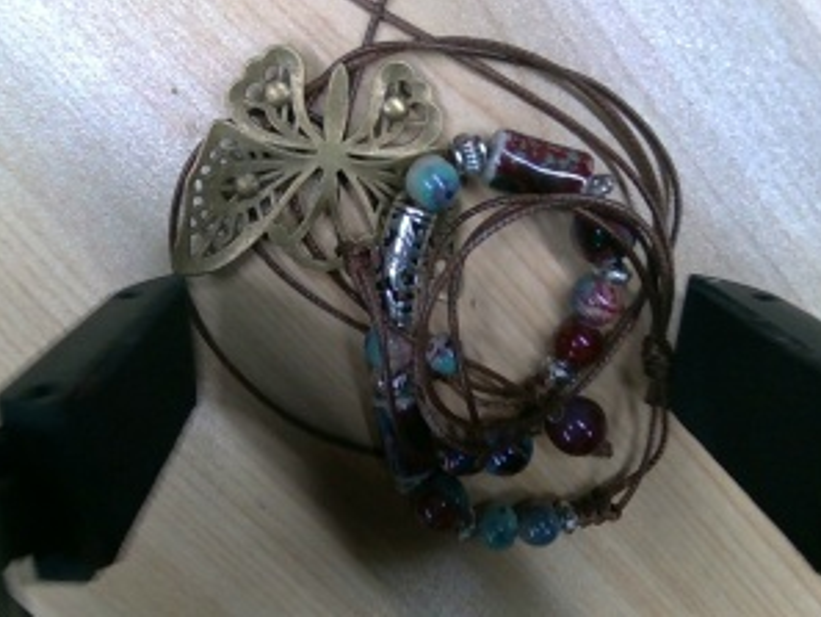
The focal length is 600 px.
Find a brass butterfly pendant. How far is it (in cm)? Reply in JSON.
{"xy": [297, 172], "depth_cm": 9.4}
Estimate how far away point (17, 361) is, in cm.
10.6
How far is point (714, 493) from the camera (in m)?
0.110
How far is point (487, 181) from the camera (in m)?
0.091
